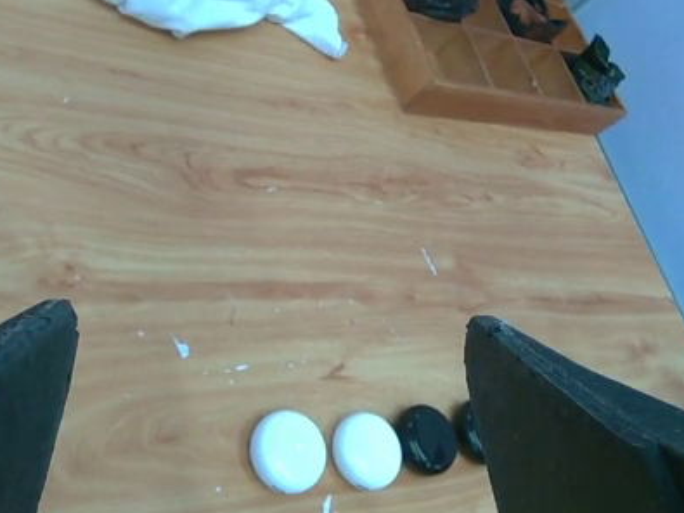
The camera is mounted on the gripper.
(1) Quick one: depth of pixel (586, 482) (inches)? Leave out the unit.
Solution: 4
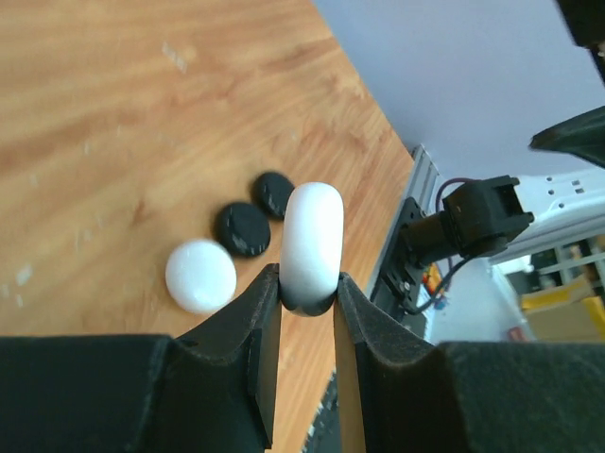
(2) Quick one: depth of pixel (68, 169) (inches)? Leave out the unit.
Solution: 9
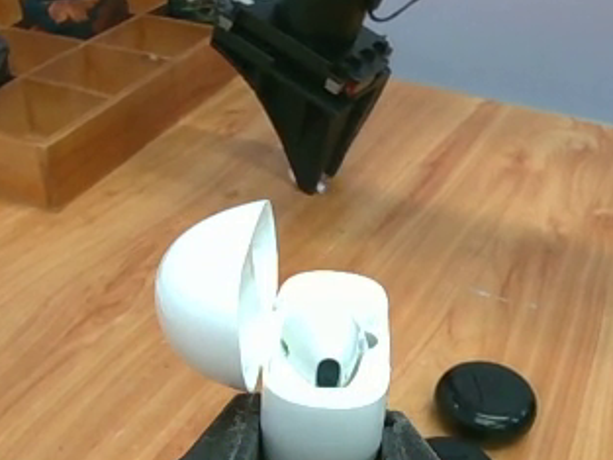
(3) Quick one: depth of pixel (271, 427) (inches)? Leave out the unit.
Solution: 5
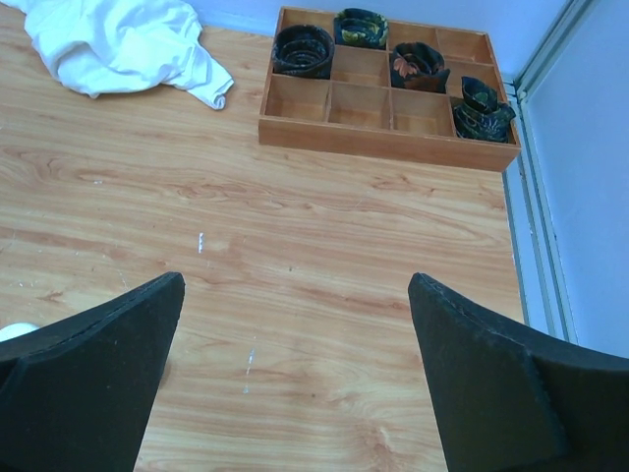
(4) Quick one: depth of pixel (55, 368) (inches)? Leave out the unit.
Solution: 3
